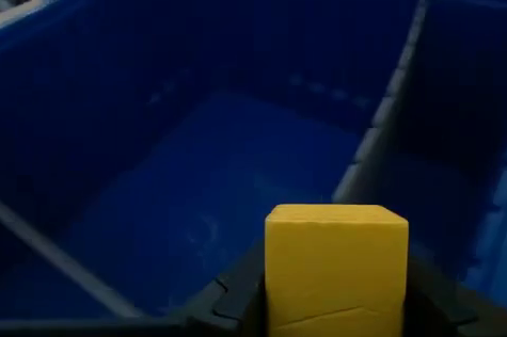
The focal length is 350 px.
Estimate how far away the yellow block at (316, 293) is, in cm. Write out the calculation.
Real size ~ 3.0 cm
Endpoints: (266, 293), (405, 293)
Size in the image = 405 - 266 = 139 px
Distance from the camera = focal length * real size / size in the image = 350 * 3.0 / 139 = 7.6 cm
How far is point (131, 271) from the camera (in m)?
0.35
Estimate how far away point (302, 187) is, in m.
0.40
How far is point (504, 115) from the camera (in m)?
0.33
